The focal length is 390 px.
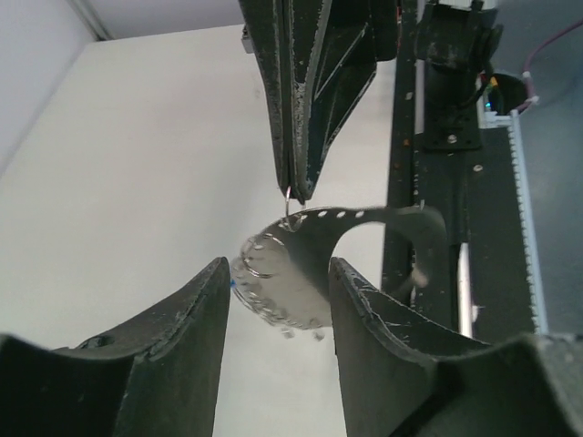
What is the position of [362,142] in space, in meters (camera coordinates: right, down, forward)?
(0.101, -0.110, 0.567)

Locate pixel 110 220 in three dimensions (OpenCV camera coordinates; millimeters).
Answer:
(-281, 4, 600)

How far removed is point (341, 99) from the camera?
0.583 ft

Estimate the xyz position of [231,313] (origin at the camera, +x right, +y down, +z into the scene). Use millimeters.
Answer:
(-73, 116, 475)

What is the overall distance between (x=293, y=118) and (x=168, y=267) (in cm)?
43.4

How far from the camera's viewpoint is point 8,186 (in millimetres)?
701

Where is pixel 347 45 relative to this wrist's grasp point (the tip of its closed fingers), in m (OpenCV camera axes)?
(0.029, -0.092, 0.019)

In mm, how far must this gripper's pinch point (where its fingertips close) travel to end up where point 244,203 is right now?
415

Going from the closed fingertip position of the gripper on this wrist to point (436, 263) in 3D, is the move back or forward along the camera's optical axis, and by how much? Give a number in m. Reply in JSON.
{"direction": "forward", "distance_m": 0.298}

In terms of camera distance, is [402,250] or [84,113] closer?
[402,250]

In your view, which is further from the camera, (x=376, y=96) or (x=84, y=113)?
(x=84, y=113)

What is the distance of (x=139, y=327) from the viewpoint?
0.268ft

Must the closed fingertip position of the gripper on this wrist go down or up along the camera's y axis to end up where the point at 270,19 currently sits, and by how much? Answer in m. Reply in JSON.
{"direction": "up", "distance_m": 0.091}

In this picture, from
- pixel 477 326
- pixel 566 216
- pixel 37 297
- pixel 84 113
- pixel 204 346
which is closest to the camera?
pixel 204 346

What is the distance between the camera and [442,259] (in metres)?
0.448

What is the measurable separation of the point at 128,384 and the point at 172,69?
81.2 centimetres

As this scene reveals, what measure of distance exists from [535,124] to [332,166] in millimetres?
267

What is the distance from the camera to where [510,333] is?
0.393m

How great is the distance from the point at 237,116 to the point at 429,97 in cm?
30.2

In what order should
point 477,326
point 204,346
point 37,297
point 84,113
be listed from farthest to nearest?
point 84,113, point 37,297, point 477,326, point 204,346

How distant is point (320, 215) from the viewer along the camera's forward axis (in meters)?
0.157

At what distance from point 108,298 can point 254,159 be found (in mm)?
286

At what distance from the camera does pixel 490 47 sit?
1.484ft

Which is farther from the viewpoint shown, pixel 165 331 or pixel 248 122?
pixel 248 122

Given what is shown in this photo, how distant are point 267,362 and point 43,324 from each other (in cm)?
33.2

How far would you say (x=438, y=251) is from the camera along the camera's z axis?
45.3cm

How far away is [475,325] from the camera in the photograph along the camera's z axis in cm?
40.4
